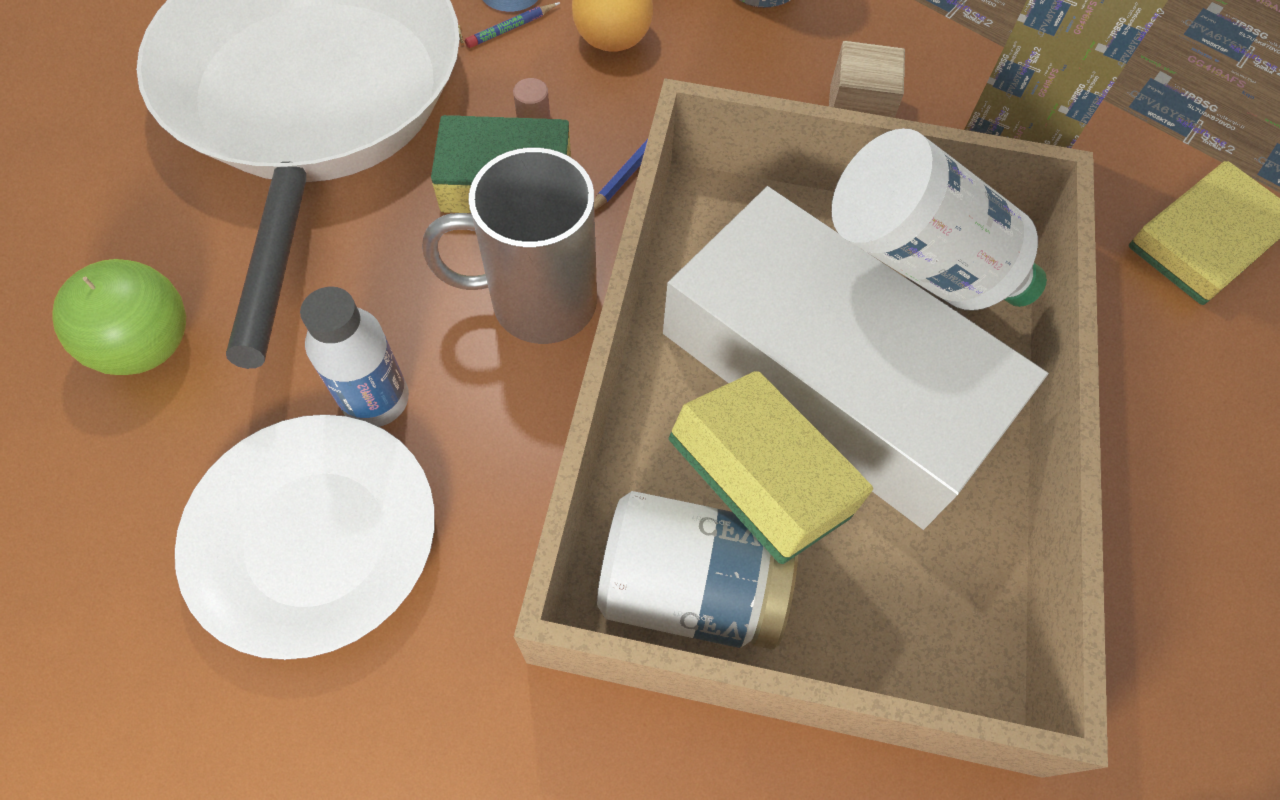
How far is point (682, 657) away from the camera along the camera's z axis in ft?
1.496

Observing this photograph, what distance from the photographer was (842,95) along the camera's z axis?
0.682 m

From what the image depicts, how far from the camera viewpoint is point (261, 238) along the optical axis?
23.07 inches

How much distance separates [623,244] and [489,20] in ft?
1.043

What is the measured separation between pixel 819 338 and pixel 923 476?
103 millimetres

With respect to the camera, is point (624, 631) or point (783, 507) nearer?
point (783, 507)

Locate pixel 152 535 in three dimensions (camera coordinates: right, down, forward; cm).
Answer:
(-30.2, 8.4, 55.4)

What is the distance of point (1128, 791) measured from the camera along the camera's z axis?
0.502 metres

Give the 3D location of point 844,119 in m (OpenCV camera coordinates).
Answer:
(0.142, -0.195, 0.622)

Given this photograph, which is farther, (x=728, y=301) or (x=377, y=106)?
(x=377, y=106)

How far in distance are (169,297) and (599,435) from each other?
29.1cm

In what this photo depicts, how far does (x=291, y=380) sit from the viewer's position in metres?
0.605

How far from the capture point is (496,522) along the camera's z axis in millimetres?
564

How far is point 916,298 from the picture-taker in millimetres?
565

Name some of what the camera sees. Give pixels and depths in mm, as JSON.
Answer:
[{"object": "bottle", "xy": [353, 357], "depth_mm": 518}, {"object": "sponge", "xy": [769, 465], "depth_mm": 480}]

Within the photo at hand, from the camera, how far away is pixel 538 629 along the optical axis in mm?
460

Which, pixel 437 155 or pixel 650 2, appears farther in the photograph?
pixel 650 2

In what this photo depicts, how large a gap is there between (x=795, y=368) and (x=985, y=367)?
11.6 cm
